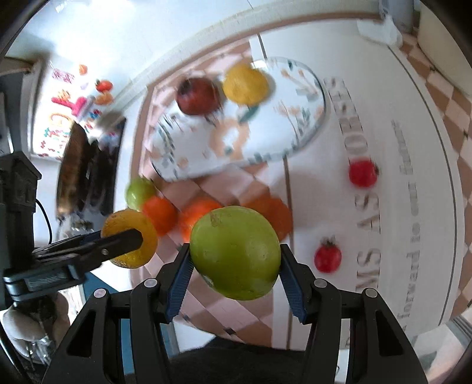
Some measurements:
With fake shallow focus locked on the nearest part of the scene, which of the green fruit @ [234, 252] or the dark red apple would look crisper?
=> the green fruit
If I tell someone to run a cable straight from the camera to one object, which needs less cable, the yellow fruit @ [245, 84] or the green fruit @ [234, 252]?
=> the green fruit
